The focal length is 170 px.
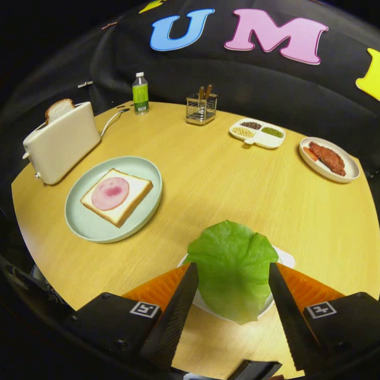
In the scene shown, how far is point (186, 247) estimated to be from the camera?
24.5cm

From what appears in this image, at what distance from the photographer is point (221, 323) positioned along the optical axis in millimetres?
157

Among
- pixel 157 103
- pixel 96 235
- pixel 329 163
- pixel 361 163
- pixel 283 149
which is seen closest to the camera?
pixel 96 235

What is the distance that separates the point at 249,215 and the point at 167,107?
0.650 m

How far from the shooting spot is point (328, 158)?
0.344m

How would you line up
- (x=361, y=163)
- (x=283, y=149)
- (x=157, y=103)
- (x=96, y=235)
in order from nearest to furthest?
(x=96, y=235) < (x=283, y=149) < (x=361, y=163) < (x=157, y=103)

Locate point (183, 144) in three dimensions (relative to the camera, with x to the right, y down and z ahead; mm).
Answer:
(-21, -137, 447)

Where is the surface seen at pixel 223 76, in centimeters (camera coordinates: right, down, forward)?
(8.9, -51.8, 53.7)

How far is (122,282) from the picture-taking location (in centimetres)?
20.9

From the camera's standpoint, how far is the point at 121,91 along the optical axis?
0.825m

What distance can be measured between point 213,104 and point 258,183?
357mm

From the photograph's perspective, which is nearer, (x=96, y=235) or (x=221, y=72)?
(x=96, y=235)

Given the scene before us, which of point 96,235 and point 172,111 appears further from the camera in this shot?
point 172,111

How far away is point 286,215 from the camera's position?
26.3 cm

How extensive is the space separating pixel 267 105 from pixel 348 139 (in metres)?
0.365

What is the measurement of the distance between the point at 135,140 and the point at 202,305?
1.594 feet

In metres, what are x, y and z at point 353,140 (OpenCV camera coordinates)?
(0.615, -0.247, 0.425)

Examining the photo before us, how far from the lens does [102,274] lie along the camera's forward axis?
0.712ft

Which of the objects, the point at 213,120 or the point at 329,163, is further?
the point at 213,120

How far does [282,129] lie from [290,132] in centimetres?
4.7

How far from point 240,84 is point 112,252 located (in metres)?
0.710

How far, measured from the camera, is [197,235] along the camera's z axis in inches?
10.11

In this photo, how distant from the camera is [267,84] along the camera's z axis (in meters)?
0.479
